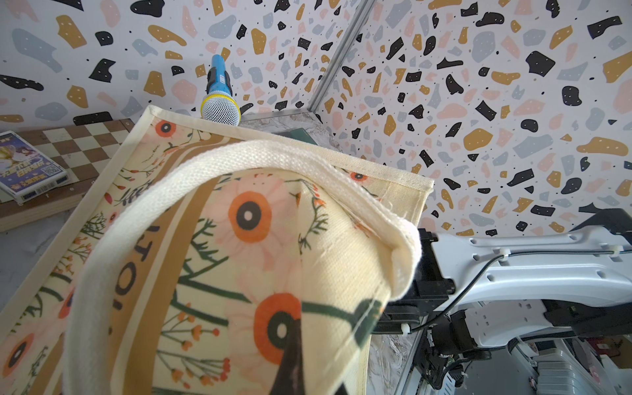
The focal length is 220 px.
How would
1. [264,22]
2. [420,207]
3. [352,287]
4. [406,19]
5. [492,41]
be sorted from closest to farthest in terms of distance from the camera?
[352,287] → [420,207] → [264,22] → [492,41] → [406,19]

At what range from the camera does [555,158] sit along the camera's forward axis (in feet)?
1.85

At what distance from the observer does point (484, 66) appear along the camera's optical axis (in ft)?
1.90

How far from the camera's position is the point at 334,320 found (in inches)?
3.02

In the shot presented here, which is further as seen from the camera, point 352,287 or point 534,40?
point 534,40

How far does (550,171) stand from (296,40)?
0.75m

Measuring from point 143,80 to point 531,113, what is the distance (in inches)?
35.14

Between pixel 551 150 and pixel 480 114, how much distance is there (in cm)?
18.4

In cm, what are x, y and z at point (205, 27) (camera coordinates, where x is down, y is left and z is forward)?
(-32.6, 20.7, 43.1)

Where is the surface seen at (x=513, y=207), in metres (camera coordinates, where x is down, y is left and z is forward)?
(0.003, -0.587, 0.645)

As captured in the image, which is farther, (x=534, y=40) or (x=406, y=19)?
(x=406, y=19)

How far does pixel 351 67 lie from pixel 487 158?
1.639 feet

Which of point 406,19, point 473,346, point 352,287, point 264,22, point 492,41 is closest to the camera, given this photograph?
point 352,287

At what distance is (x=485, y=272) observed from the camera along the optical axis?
0.20m

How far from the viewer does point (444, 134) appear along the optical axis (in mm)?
679

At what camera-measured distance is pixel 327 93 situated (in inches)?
32.73

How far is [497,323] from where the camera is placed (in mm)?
367

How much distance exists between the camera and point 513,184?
2.061ft

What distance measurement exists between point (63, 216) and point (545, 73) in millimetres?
992

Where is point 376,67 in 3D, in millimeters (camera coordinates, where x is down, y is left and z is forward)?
(-418, -208, 715)

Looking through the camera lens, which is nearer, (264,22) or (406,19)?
(264,22)

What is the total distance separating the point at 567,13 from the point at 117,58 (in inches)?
35.64

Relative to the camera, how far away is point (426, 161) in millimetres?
728
